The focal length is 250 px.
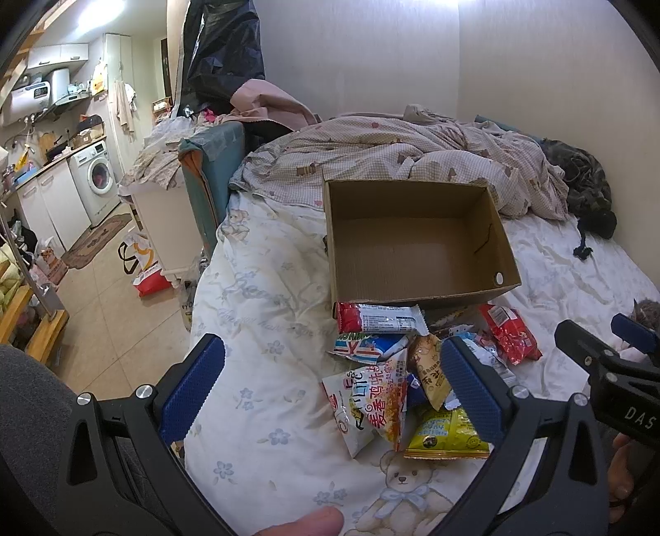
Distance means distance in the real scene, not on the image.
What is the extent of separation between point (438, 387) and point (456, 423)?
0.161ft

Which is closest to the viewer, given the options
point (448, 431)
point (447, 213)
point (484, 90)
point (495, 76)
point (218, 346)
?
point (218, 346)

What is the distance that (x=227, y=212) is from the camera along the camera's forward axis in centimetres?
62.8

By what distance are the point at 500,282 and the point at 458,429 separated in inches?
10.27

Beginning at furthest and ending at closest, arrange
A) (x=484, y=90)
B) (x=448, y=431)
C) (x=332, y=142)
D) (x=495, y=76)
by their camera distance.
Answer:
1. (x=484, y=90)
2. (x=495, y=76)
3. (x=332, y=142)
4. (x=448, y=431)

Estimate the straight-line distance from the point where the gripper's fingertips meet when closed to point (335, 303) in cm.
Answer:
16.5

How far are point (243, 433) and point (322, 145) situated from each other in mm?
786

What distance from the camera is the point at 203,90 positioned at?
0.774 metres

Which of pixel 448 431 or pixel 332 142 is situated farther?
pixel 332 142

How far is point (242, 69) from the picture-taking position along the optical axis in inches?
32.21

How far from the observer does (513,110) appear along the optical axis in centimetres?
108.3

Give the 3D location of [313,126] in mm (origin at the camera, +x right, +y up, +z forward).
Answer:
(-62, 480, 792)

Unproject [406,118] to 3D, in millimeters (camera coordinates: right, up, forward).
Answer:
(448, 874, 1302)

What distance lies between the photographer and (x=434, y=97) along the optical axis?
1.484 meters

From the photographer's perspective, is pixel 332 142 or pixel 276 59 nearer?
pixel 332 142

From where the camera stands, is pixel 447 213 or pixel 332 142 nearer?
pixel 447 213

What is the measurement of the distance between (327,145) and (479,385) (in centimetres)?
80.8

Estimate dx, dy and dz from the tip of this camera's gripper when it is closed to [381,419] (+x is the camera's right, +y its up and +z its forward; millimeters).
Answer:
(44, -102, 60)

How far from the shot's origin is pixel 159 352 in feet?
2.629

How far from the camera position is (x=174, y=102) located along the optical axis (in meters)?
0.835

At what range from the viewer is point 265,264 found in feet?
1.528

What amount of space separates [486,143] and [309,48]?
1.353 m

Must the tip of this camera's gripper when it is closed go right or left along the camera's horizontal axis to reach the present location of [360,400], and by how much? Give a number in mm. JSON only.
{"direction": "right", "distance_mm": 26}

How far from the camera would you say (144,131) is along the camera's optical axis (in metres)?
2.283

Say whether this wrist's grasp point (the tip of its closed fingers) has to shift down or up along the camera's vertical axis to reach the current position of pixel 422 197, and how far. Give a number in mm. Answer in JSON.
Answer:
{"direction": "up", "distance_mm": 146}

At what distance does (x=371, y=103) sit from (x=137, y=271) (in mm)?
1811

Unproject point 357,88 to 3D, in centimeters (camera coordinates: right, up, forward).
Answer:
(17.8, 120.8, 144.2)
